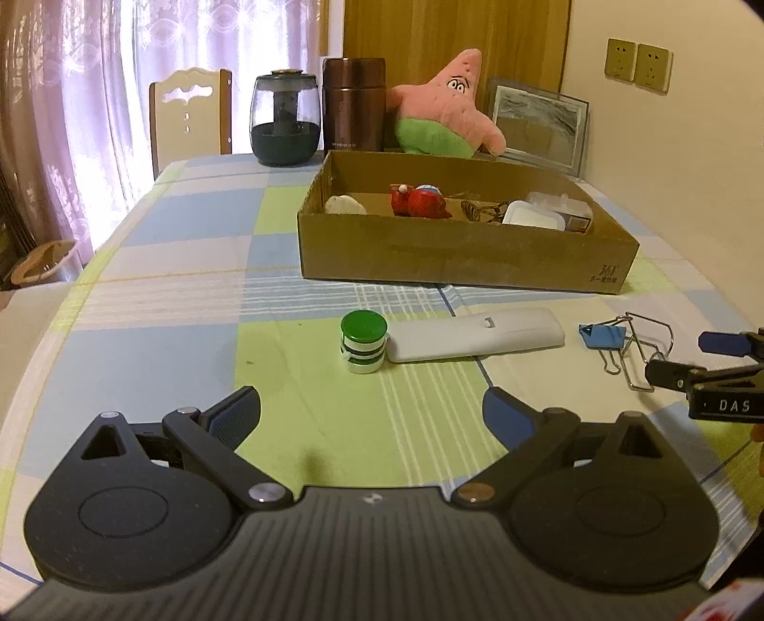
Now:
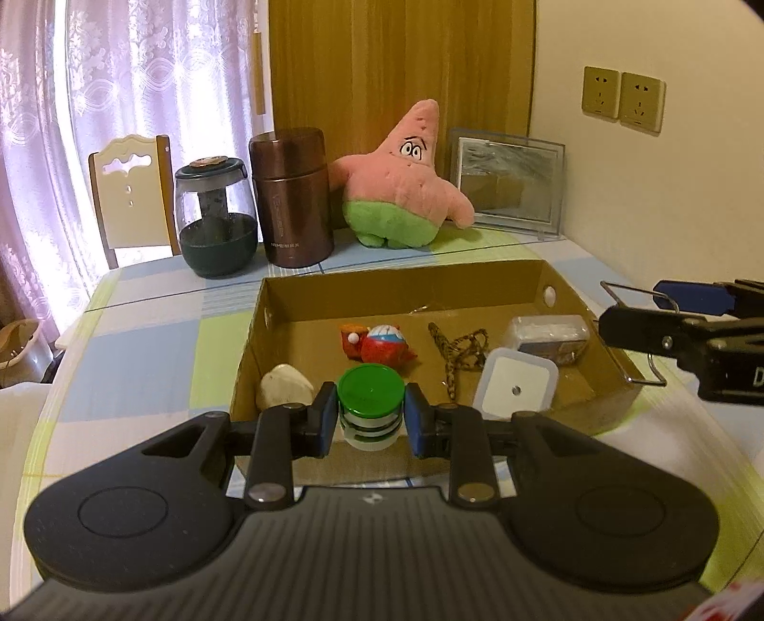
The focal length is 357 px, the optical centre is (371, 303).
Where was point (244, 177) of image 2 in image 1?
[315, 86]
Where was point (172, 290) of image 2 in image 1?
[238, 171]
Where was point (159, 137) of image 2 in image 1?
[222, 71]
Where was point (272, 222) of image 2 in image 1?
[334, 125]
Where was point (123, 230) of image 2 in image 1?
[176, 152]
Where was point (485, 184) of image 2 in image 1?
[517, 127]
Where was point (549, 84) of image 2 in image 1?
[579, 53]
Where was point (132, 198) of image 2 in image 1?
[189, 124]
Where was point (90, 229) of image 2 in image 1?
[141, 154]
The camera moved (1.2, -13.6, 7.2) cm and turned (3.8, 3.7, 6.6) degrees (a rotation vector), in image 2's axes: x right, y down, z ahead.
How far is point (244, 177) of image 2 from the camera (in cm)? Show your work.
In image 1: (315, 86)
Lens distortion: too large to triangulate
Depth ≈ 45.2 cm
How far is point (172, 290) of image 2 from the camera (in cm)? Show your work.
In image 1: (238, 171)
Lens distortion: too large to triangulate
Depth ≈ 46.4 cm
